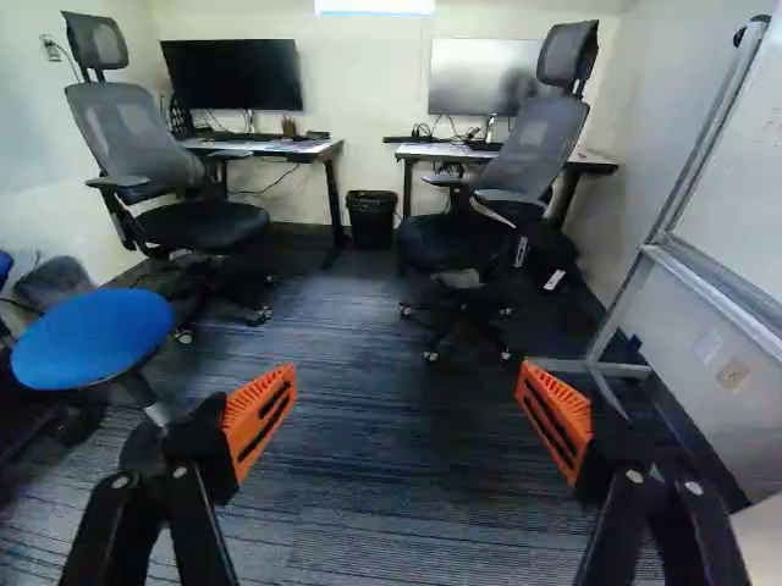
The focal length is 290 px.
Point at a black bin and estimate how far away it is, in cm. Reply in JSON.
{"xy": [370, 220], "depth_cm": 215.8}
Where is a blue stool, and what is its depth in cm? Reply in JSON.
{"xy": [95, 335], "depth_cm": 66.1}
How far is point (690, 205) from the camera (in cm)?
82.8
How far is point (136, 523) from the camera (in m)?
0.097
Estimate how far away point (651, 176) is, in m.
1.354
